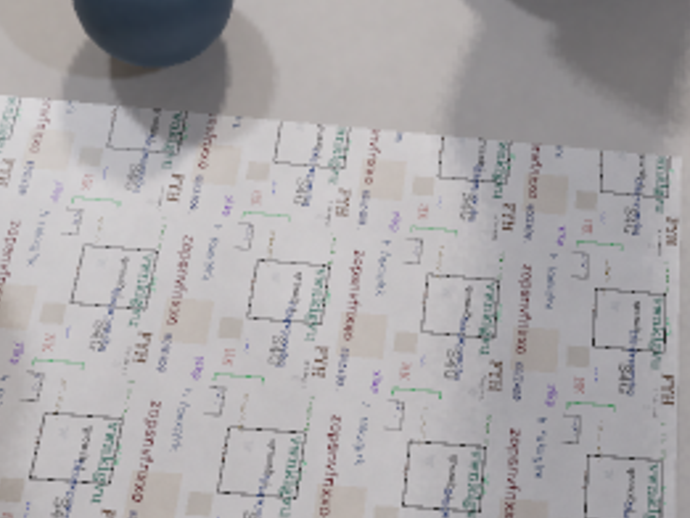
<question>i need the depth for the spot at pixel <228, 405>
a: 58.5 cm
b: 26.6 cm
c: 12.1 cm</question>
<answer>a</answer>
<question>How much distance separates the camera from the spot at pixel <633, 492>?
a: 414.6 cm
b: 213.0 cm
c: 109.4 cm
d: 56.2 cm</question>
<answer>d</answer>
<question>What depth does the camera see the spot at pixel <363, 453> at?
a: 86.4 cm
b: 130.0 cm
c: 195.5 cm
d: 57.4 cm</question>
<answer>d</answer>
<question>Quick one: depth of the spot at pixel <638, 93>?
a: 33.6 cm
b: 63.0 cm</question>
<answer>b</answer>
